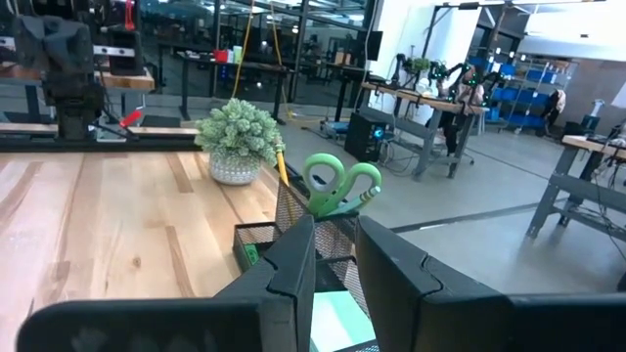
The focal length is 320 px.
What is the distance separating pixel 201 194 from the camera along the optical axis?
0.52 metres

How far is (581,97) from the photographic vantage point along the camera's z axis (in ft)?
15.99

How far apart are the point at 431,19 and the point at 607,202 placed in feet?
9.57

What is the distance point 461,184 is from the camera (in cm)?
349.0

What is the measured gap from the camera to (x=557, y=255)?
233.2 cm

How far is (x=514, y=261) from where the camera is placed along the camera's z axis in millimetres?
2157

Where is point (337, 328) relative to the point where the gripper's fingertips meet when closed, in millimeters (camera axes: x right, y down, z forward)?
(12, 121, 176)

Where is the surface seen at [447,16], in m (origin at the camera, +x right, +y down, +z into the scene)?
(1.752, -2.039, 4.090)

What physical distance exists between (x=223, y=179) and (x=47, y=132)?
0.37m

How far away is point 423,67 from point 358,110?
0.82m

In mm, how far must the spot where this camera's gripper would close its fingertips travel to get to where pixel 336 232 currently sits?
227

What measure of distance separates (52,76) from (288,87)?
451.6cm

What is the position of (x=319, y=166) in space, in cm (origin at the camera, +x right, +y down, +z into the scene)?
(0.7, -0.7, 31.8)

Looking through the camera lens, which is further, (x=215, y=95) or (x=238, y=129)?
(x=215, y=95)

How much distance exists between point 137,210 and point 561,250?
2.97 metres

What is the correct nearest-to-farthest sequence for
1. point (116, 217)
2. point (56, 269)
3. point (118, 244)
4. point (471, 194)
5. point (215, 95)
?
point (56, 269)
point (118, 244)
point (116, 217)
point (471, 194)
point (215, 95)

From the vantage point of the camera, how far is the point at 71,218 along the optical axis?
1.317 feet

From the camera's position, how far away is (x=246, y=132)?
0.51 meters

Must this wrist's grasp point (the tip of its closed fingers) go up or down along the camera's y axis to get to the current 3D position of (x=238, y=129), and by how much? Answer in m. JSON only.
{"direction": "up", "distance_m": 0.089}

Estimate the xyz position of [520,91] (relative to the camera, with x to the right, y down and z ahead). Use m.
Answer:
(3.465, -1.362, 5.236)

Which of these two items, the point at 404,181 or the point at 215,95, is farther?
the point at 215,95

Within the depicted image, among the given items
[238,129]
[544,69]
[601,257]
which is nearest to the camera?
[238,129]

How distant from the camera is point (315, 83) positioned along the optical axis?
495.9 centimetres

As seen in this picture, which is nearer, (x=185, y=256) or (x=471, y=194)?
(x=185, y=256)

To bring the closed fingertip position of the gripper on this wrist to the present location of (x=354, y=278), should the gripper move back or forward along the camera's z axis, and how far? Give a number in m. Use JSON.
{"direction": "forward", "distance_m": 0.253}

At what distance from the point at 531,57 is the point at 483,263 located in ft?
15.31

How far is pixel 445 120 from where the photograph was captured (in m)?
3.59
